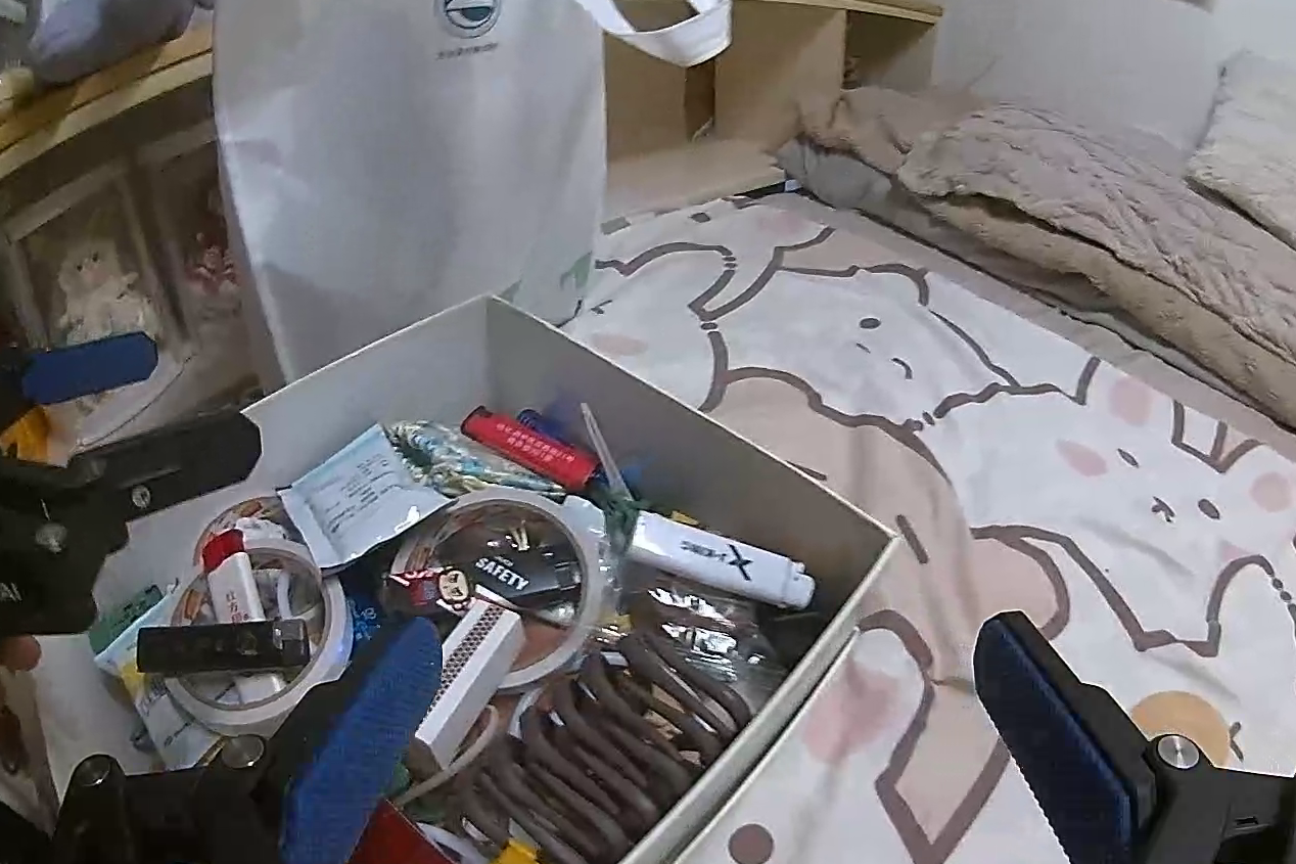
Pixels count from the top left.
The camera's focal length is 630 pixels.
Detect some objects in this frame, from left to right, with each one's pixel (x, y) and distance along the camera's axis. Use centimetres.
- clear tape roll: [332, 655]; 19.2 cm
- red marker pen: [570, 467]; 30.6 cm
- clear tape roll: [572, 523]; 26.6 cm
- white marker pen: [724, 563]; 25.0 cm

